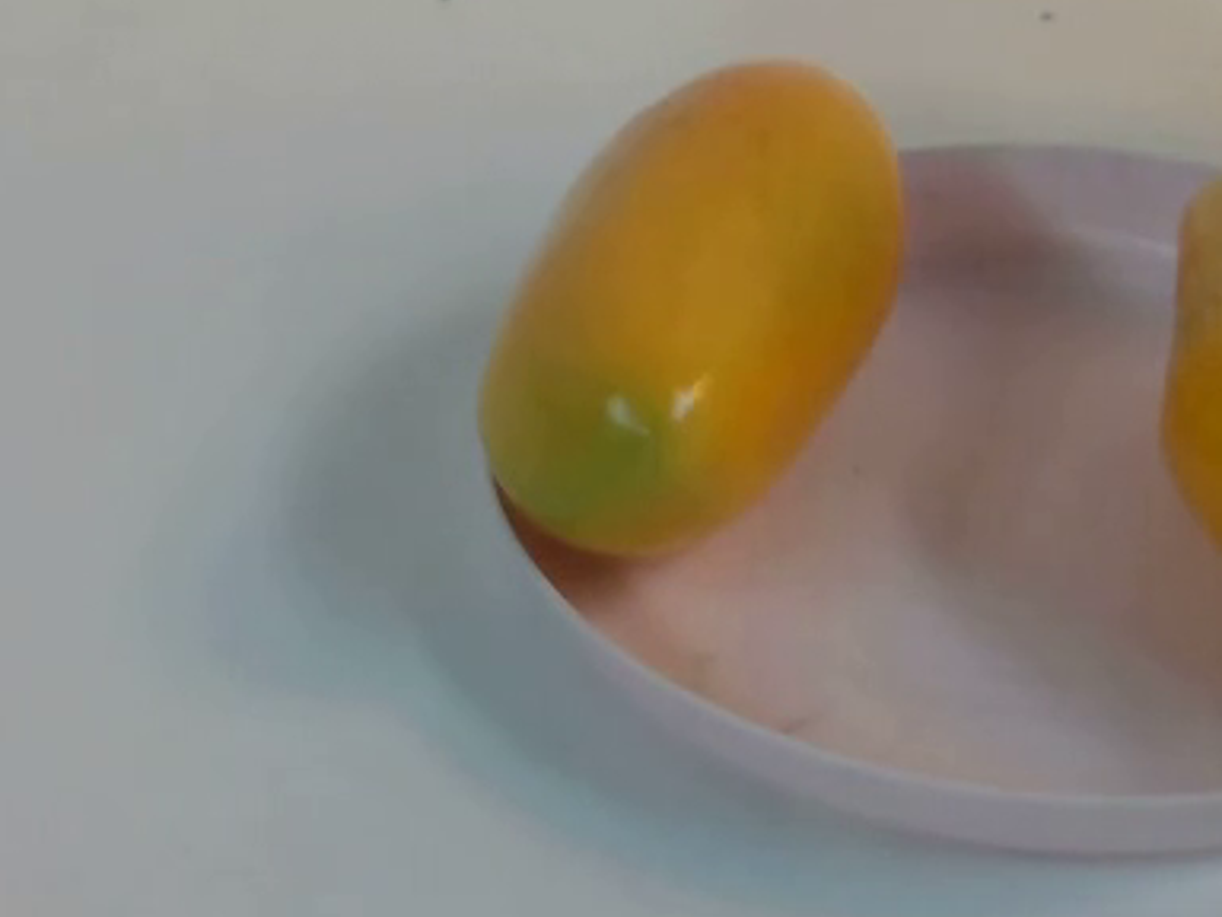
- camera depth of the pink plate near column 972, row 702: 30 centimeters
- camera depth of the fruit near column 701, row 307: 29 centimeters
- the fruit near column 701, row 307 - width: 5 centimeters
